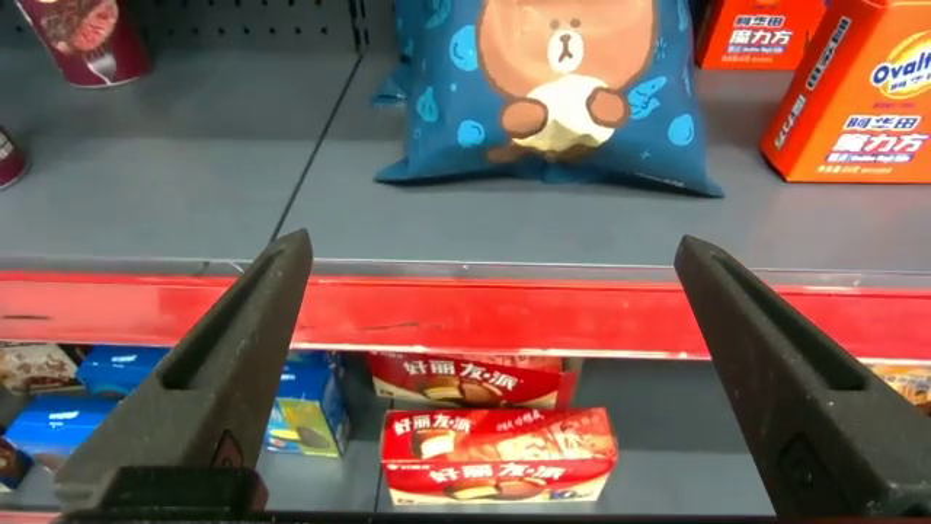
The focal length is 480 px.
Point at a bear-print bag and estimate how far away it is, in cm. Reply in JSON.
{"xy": [554, 101], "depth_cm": 23.4}
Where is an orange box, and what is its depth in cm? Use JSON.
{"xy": [848, 133], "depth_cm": 25.1}
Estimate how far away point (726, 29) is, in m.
0.367
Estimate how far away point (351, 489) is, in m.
0.556
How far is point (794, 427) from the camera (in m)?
0.079
